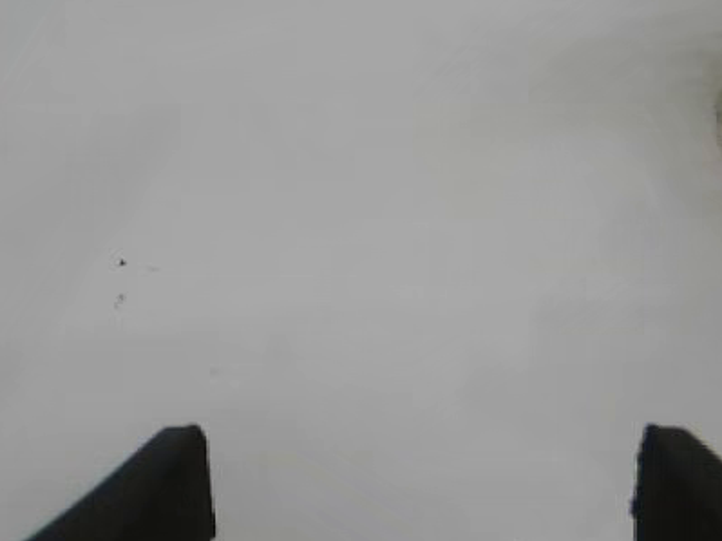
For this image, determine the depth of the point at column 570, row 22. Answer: 52.6 cm.
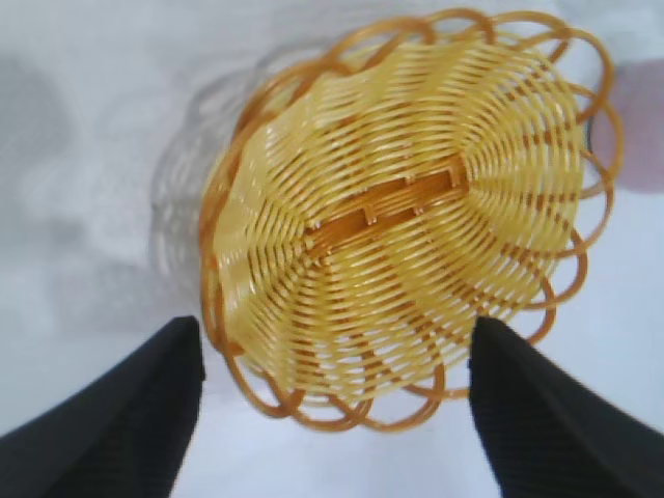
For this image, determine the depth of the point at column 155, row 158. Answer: 18.0 cm.
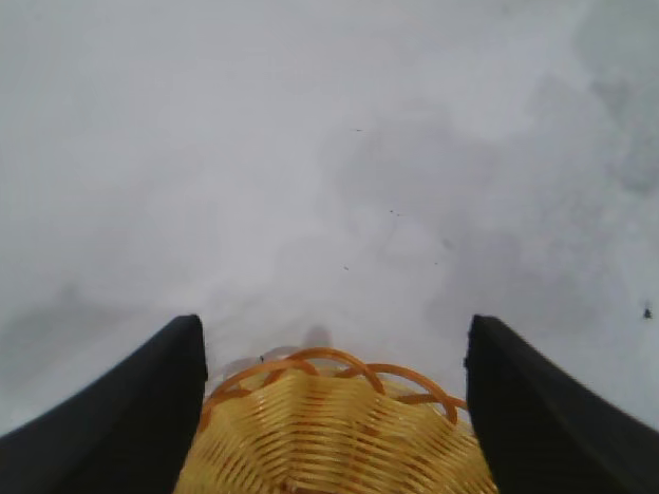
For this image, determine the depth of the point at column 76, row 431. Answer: 7.7 cm.
